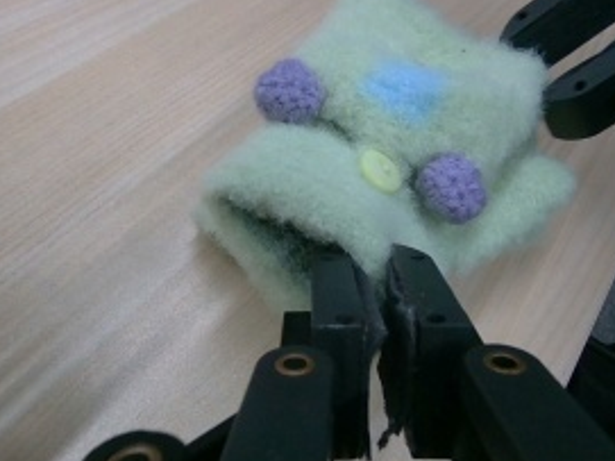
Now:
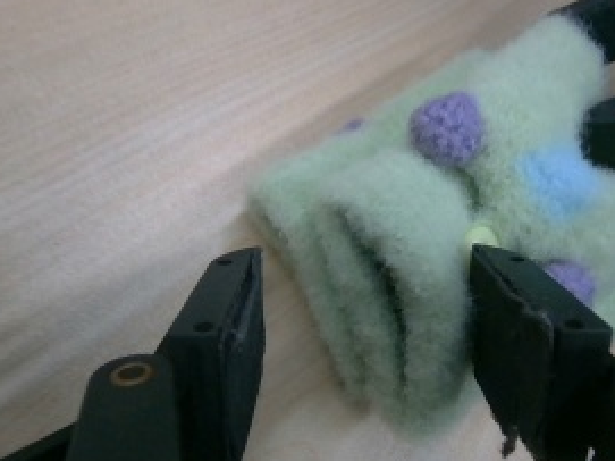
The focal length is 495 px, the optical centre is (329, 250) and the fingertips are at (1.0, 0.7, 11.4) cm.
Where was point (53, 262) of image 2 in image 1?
[51, 297]
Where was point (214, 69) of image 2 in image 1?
[161, 123]
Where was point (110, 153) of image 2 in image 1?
[85, 208]
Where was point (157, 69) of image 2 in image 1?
[115, 135]
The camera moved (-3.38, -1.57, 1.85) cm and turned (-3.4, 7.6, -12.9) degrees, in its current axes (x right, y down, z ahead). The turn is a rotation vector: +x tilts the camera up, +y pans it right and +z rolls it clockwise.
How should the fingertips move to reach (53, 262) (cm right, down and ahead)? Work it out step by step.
In image 1: (51, 297)
Lens distortion: small
Without the rotation = (51, 297) rotated by (3.4, -7.6, 12.9) degrees = (-43, 194)
Disparity in x = -43 - 53 = -96 px
Pixels from centre = -43 - 329 = -372 px
Depth = (focal length * move right - pixels from centre * move ahead) / disparity = (495 * (-3.38) - (-372) * 1.85) / (-96) = (-1673.1 - (-688.2)) / (-96) = -984.9 / (-96) = 10.3 cm
Right of the camera = (x - centre x) * depth / focal length = (53 - 329) * 10.3 / 495 = -5.7 cm
Down from the camera = (y - centre y) * depth / focal length = (262 - 250) * 10.3 / 495 = 0.2 cm
Offset = (right, down, depth) - fingertips = (-5.7, 0.2, 10.3) - (1.0, 0.7, 11.4) = (-6.7, -0.5, -1.1) cm
Is that point where the fingertips would close? no
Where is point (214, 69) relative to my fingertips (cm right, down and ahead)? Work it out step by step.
In image 1: (161, 123)
Lens distortion: small
Without the rotation = (161, 123) rotated by (3.4, -7.6, 12.9) degrees = (120, 39)
Disparity in x = 120 - 214 = -94 px
Pixels from centre = 120 - 329 = -209 px
Depth = (focal length * move right - pixels from centre * move ahead) / disparity = (495 * (-3.38) - (-209) * 1.85) / (-94) = (-1673.1 - (-386.65)) / (-94) = -1286.45 / (-94) = 13.7 cm
Right of the camera = (x - centre x) * depth / focal length = (214 - 329) * 13.7 / 495 = -3.2 cm
Down from the camera = (y - centre y) * depth / focal length = (69 - 250) * 13.7 / 495 = -5.0 cm
Offset = (right, down, depth) - fingertips = (-3.2, -5.0, 13.7) - (1.0, 0.7, 11.4) = (-4.2, -5.7, 2.3) cm
Is that point where the fingertips would close? no
